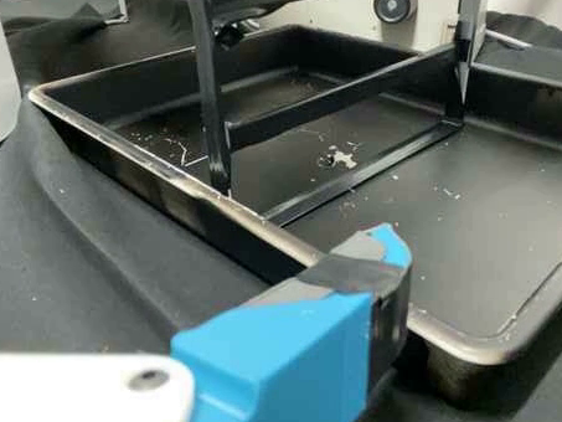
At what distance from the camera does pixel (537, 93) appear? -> It's roughly 0.408 metres from the lens.
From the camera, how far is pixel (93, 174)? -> I'd say 0.387 metres.
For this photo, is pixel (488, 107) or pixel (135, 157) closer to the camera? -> The nearer one is pixel (135, 157).
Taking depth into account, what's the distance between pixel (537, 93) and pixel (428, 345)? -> ~0.284 metres
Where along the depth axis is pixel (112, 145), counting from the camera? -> 0.346 metres from the camera.
